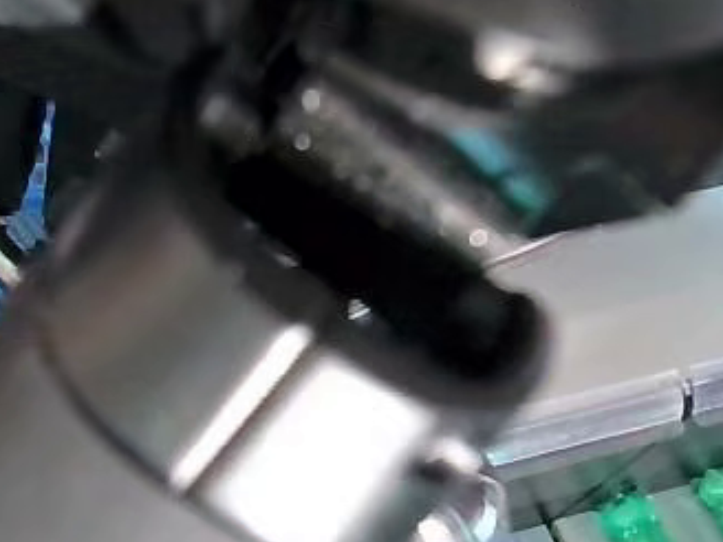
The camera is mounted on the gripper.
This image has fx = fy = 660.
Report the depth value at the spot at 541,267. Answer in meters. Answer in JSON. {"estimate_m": 0.982}
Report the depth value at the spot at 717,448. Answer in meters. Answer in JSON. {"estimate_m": 0.686}
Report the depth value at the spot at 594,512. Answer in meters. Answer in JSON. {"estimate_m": 0.788}
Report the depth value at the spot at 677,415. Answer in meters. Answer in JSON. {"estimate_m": 0.575}
